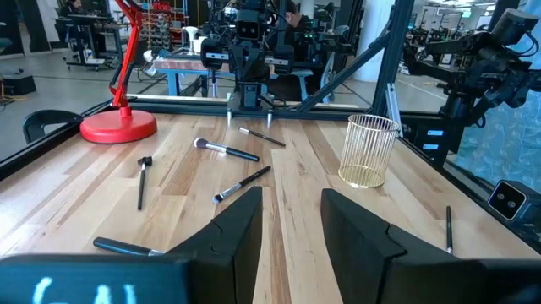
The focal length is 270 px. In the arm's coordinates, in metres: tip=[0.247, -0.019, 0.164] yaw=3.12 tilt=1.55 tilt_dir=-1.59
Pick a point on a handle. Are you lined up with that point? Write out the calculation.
Handle: pixel (232, 151)
Going straight down, the gripper lands: below the picture
Error right in the picture: about -0.084 m
Error up in the picture: about 0.396 m
Picture right, in the arm's axes = (cos(yaw), sin(yaw)) = (cos(3.12), sin(3.12)) = (-1.000, 0.022)
Picture up, in the arm's axes = (-sin(yaw), cos(yaw)) = (-0.022, -1.000)
Move = error right * picture right + error up * picture up = -0.084 * (-1.000, 0.022) + 0.396 * (-0.022, -1.000) = (0.075, -0.398) m
New position = tip + move = (0.247, -0.019) + (0.075, -0.398) = (0.322, -0.417) m
Distance to move = sqrt(0.075^2 + (-0.398)^2) = 0.405 m
Lined up (within 0.02 m)? 0.405 >= 0.02, so no
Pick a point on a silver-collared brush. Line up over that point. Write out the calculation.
Silver-collared brush: pixel (221, 197)
Going straight down, the gripper lands: below the picture
Error right in the picture: about -0.077 m
Error up in the picture: about 0.249 m
Picture right, in the arm's axes = (cos(yaw), sin(yaw)) = (cos(3.12), sin(3.12)) = (-1.000, 0.022)
Picture up, in the arm's axes = (-sin(yaw), cos(yaw)) = (-0.022, -1.000)
Move = error right * picture right + error up * picture up = -0.077 * (-1.000, 0.022) + 0.249 * (-0.022, -1.000) = (0.072, -0.251) m
New position = tip + move = (0.247, -0.019) + (0.072, -0.251) = (0.319, -0.270) m
Distance to move = sqrt(0.072^2 + (-0.251)^2) = 0.261 m
Lined up already (within 0.02 m)? 0.261 >= 0.02, so no
